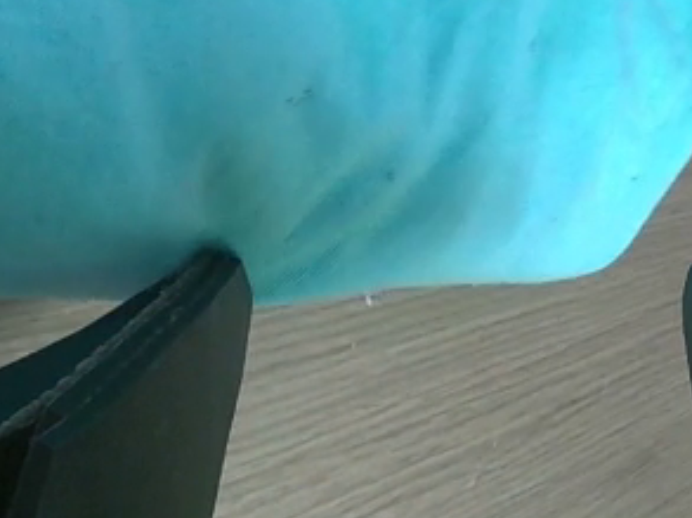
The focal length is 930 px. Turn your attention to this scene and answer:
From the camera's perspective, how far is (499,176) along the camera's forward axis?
0.17m

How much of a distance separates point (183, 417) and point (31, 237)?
0.101ft

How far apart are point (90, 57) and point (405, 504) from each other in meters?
0.15

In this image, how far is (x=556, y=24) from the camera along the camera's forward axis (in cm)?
16.8

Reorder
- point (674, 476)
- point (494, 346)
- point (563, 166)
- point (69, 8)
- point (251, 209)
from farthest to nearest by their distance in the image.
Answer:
point (674, 476) → point (494, 346) → point (563, 166) → point (251, 209) → point (69, 8)

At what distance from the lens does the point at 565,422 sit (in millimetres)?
271

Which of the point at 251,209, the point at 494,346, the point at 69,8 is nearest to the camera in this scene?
the point at 69,8

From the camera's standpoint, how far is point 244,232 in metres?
0.15

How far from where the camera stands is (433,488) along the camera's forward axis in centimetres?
23.8

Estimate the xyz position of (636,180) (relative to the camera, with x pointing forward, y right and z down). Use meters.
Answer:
(0.193, 0.062, -0.017)

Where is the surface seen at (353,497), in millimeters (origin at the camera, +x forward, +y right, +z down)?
(220, 2, 54)

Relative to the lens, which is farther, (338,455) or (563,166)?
(338,455)

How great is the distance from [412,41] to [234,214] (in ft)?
0.13

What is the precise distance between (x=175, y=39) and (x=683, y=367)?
0.790 feet

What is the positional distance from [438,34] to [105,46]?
0.06 metres

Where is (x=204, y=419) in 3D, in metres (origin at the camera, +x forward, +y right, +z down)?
(0.131, -0.019, 0.021)

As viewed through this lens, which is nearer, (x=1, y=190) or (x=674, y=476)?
(x=1, y=190)

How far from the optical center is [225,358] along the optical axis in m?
0.14

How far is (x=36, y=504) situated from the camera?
8.4cm

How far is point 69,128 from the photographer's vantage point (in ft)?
0.40

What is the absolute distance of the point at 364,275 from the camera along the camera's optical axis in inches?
6.73

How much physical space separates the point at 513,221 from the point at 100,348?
92mm

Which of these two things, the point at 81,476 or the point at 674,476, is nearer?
the point at 81,476
